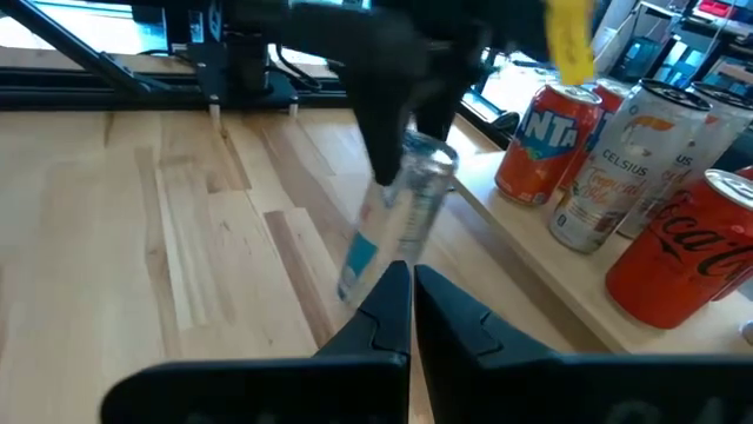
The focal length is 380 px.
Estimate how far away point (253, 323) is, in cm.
29.0
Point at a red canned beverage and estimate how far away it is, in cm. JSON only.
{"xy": [688, 257], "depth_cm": 27.0}
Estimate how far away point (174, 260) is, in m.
0.316
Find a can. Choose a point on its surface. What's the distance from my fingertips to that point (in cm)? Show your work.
Where the fingertips would meet: at (419, 278), depth ≈ 10.9 cm
Can: at (662, 112), depth ≈ 28.8 cm
Ahead = object depth - fingertip depth = 28.8 - 10.9 = 17.9 cm
Right of the fingertips ≈ 20.2 cm
Down from the fingertips ≈ -9.5 cm
Distance = √(ahead² + right² + down²) = √(17.9² + 20.2² + (-9.5)²) = 28.6 cm
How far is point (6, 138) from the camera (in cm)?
38.5
